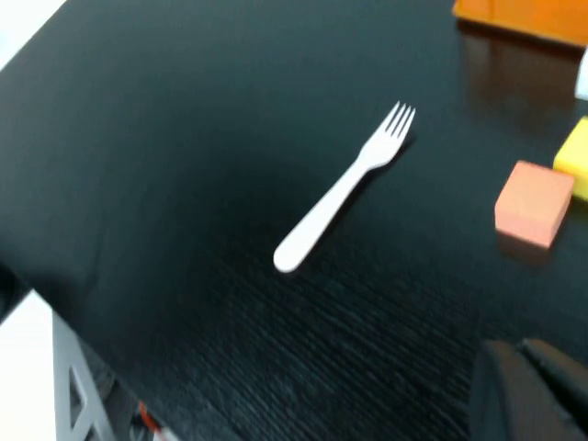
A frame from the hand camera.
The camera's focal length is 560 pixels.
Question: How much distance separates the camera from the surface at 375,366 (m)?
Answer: Roughly 0.391m

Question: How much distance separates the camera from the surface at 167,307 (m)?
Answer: Roughly 0.466m

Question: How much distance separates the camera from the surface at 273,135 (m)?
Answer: Roughly 0.495m

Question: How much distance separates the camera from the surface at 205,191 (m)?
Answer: Roughly 0.498m

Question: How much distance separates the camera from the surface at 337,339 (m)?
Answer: Roughly 0.406m

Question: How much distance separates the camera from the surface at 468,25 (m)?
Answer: Roughly 0.469m

